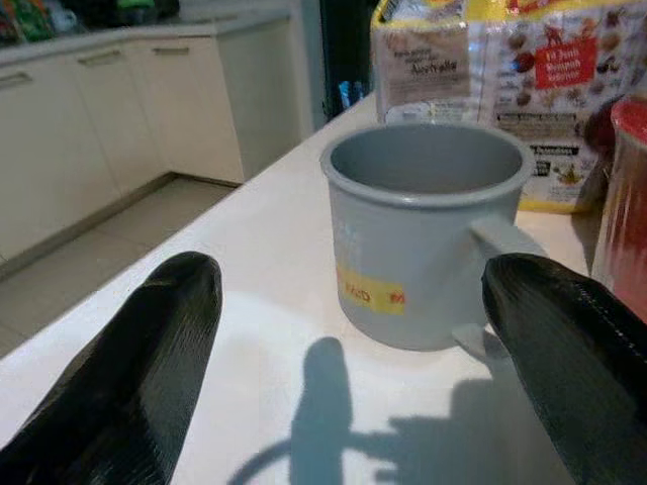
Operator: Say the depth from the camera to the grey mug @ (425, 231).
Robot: 140 millimetres
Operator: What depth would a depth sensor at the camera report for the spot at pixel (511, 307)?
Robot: 89 millimetres
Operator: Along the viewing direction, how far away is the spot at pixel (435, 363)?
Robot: 172 millimetres
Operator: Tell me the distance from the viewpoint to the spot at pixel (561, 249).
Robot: 228 millimetres
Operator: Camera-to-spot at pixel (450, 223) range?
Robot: 137 millimetres
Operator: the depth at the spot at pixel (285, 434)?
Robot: 152 millimetres
